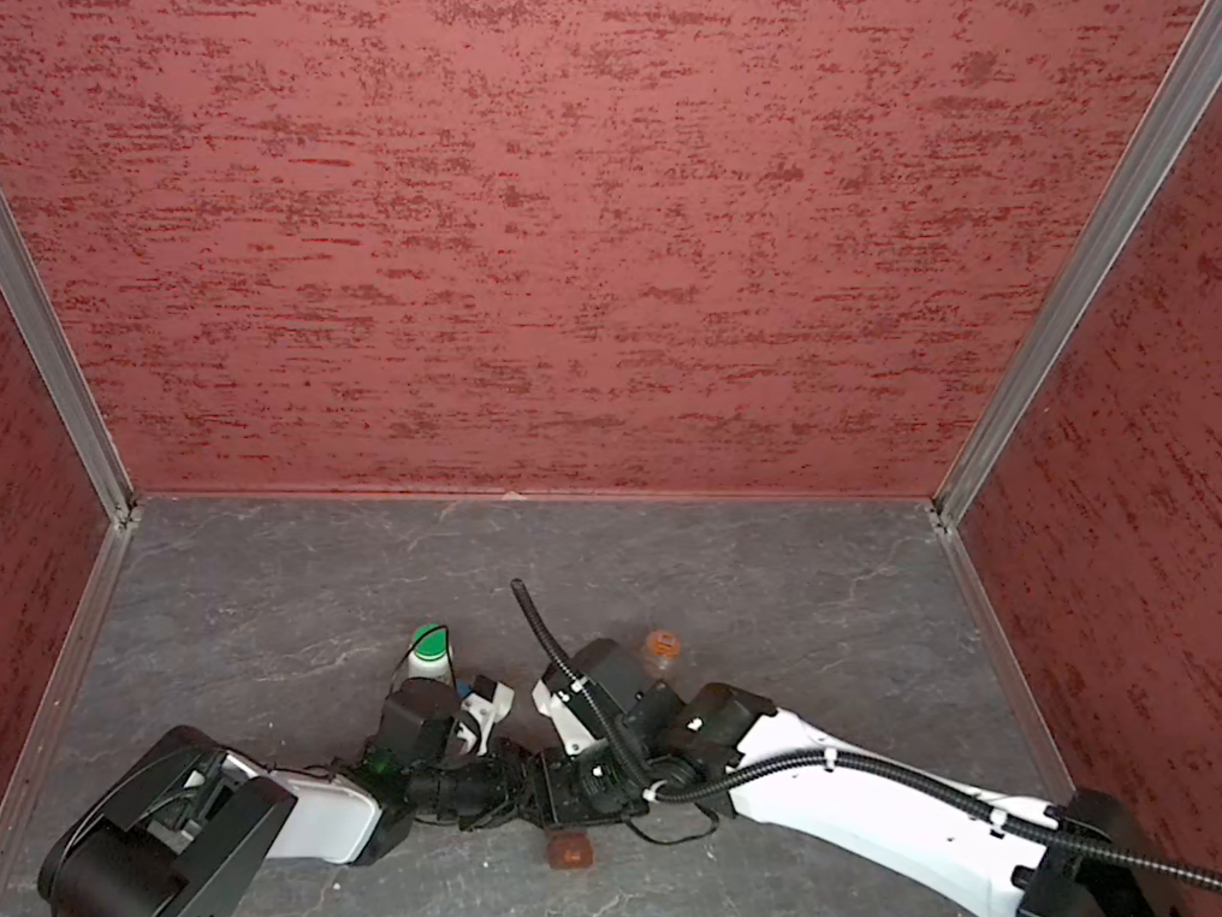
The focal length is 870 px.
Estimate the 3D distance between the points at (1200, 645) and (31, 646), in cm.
126.4
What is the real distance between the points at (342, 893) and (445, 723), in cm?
25.8
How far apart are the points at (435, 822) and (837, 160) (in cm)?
77.5
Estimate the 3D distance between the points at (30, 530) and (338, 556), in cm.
37.3
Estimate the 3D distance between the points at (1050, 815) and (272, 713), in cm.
79.1
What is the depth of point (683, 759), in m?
0.592
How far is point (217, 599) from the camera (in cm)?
113.3
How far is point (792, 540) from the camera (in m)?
1.193
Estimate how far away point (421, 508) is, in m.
1.241
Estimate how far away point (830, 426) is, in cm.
117.0
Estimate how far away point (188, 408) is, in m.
1.155
